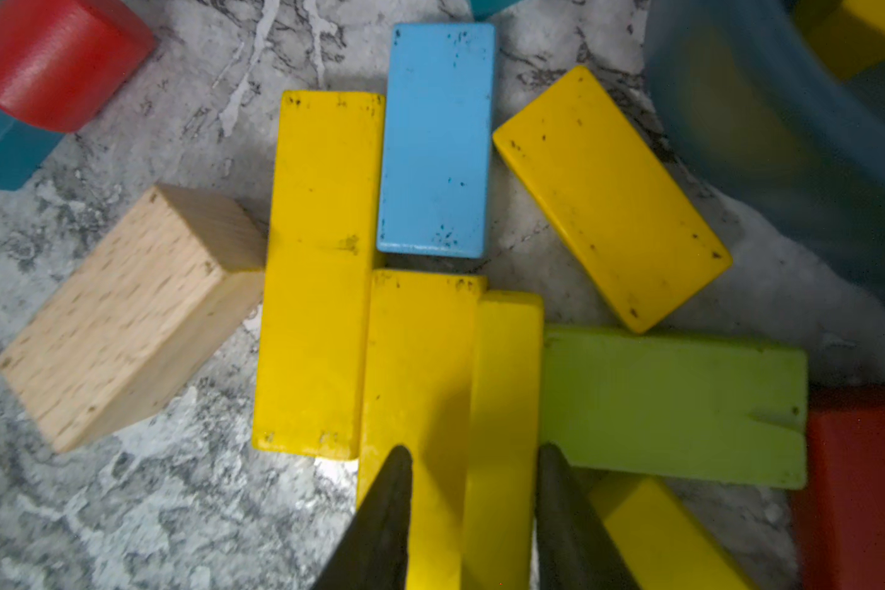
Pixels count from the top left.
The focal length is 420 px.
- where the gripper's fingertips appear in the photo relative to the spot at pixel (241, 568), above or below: above
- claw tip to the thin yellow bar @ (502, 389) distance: 19 mm
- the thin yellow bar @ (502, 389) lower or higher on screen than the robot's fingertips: higher
